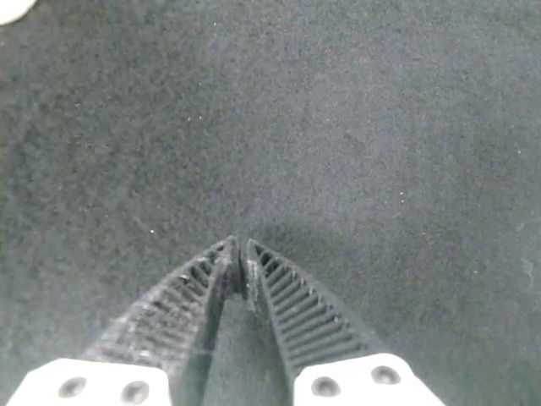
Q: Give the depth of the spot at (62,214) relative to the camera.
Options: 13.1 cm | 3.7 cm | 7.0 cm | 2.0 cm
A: 13.1 cm
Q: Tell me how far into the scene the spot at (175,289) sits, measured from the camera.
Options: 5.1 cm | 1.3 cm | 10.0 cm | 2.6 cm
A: 10.0 cm
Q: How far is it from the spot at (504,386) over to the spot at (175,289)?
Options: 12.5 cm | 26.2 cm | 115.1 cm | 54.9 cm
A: 12.5 cm
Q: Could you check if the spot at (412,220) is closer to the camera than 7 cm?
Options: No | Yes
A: No
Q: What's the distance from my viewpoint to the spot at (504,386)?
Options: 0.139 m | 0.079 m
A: 0.139 m
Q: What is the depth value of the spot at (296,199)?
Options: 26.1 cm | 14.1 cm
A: 14.1 cm
